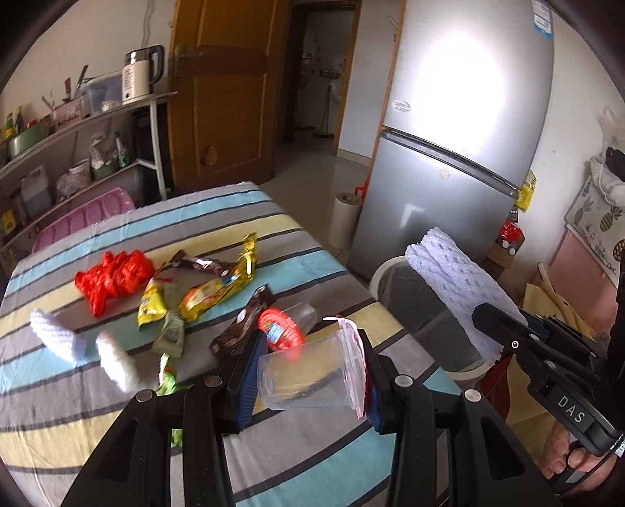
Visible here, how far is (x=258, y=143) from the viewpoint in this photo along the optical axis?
4.640 ft

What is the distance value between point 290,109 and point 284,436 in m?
3.212

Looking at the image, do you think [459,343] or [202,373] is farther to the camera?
[459,343]

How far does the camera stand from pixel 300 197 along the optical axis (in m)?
1.567

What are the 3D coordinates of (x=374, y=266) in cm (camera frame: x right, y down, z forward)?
(26.1, -2.4, 94.3)

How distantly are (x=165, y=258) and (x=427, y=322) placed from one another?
1.623ft

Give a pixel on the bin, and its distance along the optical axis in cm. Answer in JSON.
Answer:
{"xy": [413, 296], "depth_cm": 45.6}

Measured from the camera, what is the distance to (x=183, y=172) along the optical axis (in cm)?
106.8

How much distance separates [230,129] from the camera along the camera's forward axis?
1162 mm

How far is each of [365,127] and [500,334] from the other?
257.3 cm

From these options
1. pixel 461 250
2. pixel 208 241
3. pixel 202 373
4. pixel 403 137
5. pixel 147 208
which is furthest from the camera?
pixel 461 250

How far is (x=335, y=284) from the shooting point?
27.8 centimetres

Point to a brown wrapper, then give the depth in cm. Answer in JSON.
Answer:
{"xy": [242, 323], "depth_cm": 20.6}

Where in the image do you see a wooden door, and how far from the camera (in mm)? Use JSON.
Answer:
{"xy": [222, 97], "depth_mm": 982}

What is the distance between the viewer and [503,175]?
0.482 metres

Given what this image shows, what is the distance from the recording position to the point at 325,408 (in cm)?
17.2

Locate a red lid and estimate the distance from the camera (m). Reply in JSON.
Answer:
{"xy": [281, 327], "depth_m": 0.186}

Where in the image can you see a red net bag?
[113,281]

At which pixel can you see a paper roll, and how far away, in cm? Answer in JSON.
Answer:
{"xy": [346, 218], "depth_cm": 106.4}

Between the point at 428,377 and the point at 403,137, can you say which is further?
the point at 403,137

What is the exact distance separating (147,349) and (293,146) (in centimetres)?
293.7

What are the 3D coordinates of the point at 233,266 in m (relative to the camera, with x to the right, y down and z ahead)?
(-0.084, -0.007, 0.253)

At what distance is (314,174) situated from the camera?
1924 millimetres
